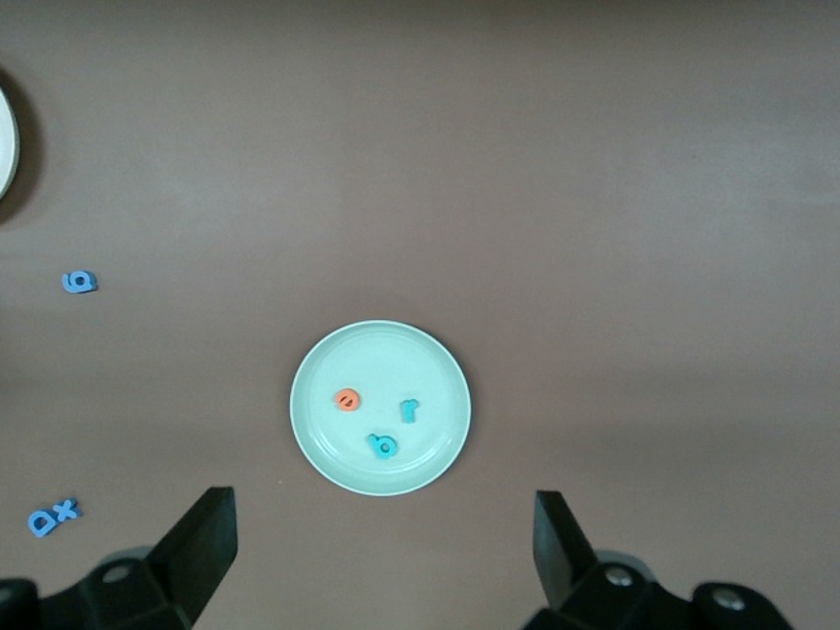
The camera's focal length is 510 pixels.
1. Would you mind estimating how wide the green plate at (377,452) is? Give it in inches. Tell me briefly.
For the green plate at (377,452), the width is 7.8 inches.
